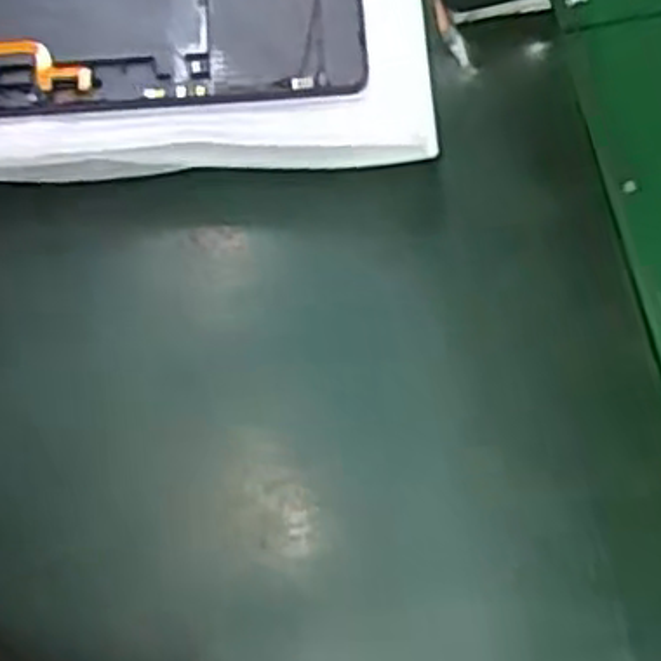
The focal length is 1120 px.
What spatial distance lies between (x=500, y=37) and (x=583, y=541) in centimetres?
20.2

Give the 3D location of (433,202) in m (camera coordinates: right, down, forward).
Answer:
(0.039, -0.048, 0.421)

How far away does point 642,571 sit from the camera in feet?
1.316

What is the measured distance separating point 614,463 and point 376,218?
123 millimetres

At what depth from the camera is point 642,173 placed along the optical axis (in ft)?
1.439

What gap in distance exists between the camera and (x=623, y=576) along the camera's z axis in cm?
40.0

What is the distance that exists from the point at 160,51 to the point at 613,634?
262mm

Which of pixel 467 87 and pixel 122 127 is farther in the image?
pixel 467 87

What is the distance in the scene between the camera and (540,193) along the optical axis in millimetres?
431

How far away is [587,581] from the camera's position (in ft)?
1.311

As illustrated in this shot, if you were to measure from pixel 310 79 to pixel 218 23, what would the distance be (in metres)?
0.046

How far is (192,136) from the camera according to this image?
15.65 inches

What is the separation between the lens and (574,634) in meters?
0.396

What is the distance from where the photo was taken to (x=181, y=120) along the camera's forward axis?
0.400 metres

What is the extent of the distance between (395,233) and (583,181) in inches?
3.10

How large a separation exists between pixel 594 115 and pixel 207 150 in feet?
0.505

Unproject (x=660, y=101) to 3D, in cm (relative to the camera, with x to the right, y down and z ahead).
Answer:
(13.0, -9.0, 44.0)

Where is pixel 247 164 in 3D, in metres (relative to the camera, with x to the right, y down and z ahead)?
(-0.030, -0.061, 0.408)

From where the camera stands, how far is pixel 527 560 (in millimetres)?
401
